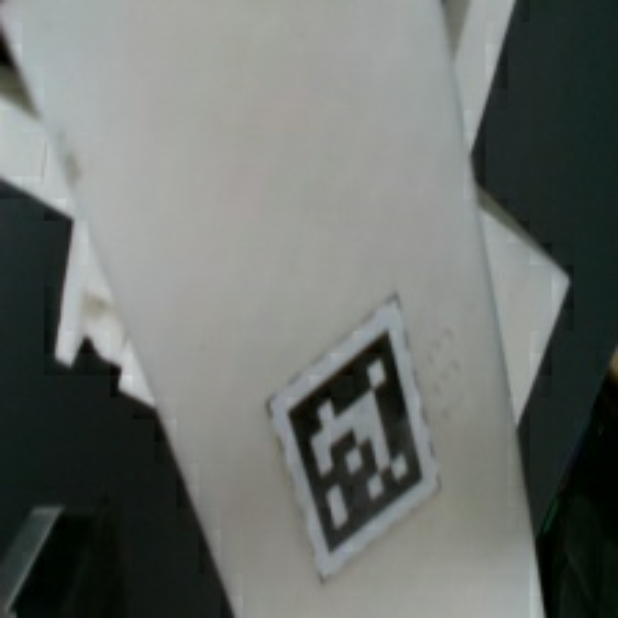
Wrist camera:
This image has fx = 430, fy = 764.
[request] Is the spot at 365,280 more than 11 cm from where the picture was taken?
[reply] nope
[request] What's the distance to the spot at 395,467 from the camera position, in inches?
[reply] Around 3.3 in.
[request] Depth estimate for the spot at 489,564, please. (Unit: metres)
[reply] It's about 0.093 m away.
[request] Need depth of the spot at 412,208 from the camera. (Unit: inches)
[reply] Looks like 2.9 in.
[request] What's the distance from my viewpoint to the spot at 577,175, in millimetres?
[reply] Close to 259 mm.
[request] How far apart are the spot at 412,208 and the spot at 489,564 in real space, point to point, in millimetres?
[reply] roughly 49 mm
